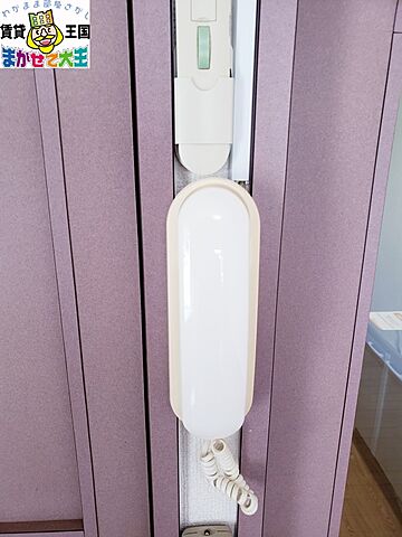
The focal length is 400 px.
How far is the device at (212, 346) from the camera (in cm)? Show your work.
Endpoints: (214, 178), (214, 487)
Physical size ≈ 26.7 cm
Size in the image = 487 − 178 = 309 px
Distance from the camera = focal length × physical size ÷ size in the image = 400 × 26.7 ÷ 309 = 34.6 cm
